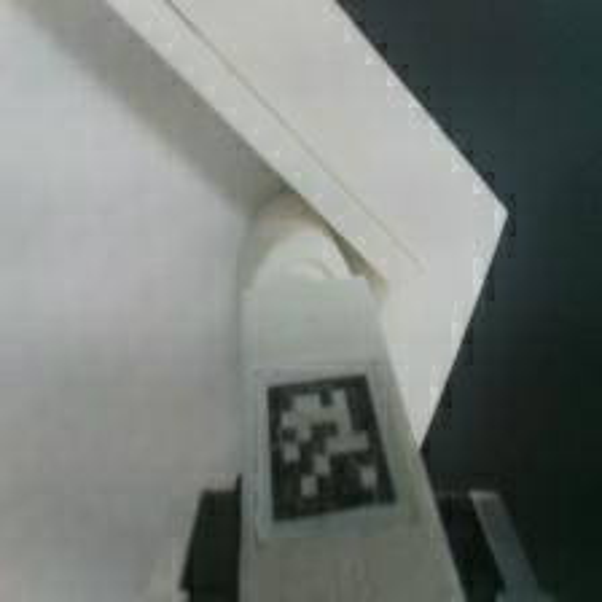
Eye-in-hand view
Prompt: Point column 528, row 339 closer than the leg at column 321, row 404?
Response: Nope

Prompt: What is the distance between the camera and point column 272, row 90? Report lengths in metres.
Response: About 0.10 m

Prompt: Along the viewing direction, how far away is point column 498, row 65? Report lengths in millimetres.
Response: About 145 mm

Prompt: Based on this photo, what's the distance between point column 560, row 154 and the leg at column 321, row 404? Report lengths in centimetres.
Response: About 12 cm

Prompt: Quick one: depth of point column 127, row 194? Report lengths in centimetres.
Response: About 13 cm

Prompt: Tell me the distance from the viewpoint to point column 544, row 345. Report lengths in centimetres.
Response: About 17 cm

